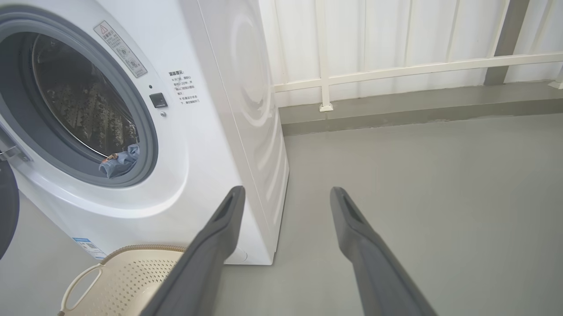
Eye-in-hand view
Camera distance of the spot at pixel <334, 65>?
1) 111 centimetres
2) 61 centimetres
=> 1)
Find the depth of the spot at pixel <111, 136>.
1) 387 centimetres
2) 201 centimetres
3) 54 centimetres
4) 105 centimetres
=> 3)
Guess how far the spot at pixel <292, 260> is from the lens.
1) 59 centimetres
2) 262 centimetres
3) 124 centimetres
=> 1)
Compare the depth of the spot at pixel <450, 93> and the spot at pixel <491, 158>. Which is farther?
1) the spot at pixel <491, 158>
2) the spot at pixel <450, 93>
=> 2)
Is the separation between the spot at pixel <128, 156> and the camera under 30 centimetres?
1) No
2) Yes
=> 1)
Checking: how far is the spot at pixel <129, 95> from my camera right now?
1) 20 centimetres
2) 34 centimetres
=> 2)
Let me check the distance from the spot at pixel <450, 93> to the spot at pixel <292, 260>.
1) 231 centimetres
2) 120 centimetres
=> 2)
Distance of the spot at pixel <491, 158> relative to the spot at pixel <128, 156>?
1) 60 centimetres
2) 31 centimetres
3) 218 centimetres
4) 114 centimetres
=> 4)
